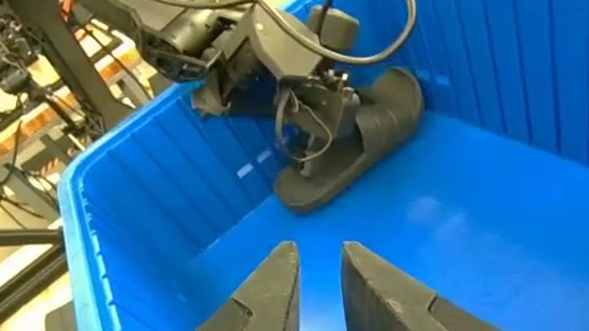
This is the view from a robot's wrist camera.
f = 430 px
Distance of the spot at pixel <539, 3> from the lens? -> 365 millimeters
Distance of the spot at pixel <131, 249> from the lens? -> 436 millimeters
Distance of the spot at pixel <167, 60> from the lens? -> 428 millimeters
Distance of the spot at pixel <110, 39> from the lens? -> 1939 millimeters
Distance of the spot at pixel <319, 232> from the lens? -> 528 millimeters
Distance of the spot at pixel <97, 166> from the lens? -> 480 millimeters
